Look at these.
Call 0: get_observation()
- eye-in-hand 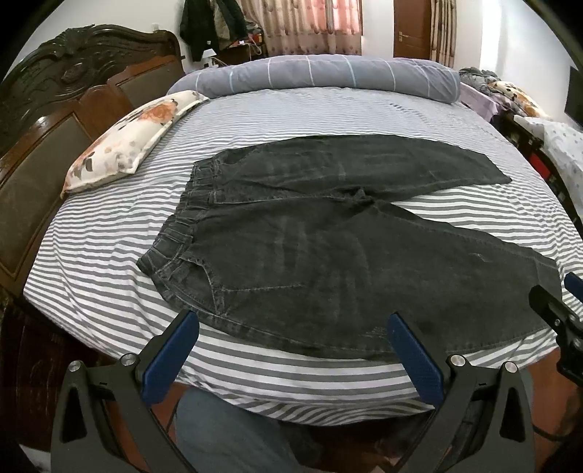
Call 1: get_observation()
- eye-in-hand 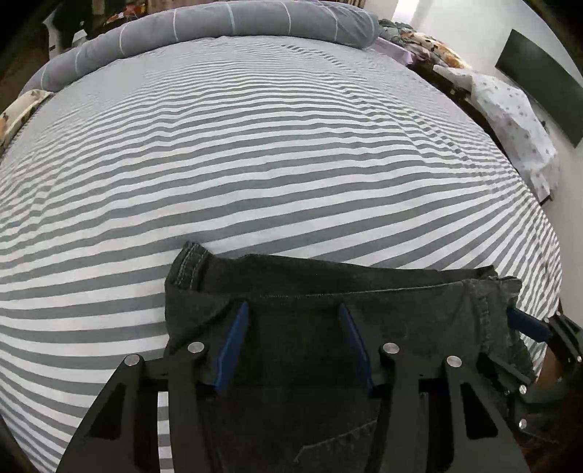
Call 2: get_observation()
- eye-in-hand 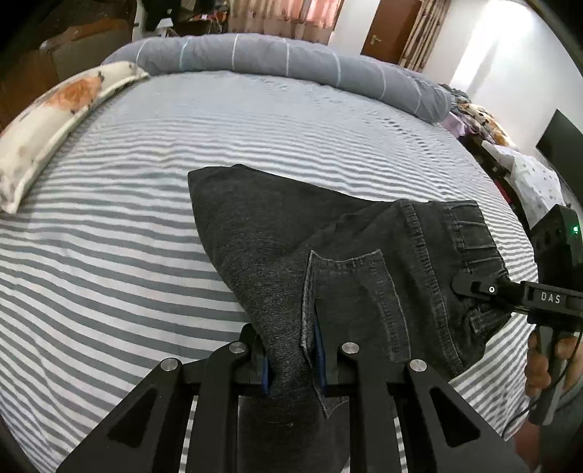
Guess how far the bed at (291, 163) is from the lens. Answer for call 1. around 7.0 in
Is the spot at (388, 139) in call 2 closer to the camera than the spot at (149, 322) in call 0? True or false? false
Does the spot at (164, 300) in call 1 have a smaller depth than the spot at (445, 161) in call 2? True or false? true
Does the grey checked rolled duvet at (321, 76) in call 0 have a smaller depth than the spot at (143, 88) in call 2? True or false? false
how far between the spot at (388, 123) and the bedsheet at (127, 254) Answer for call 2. around 27.0 in
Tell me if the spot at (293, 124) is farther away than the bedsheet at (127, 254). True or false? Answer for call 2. true
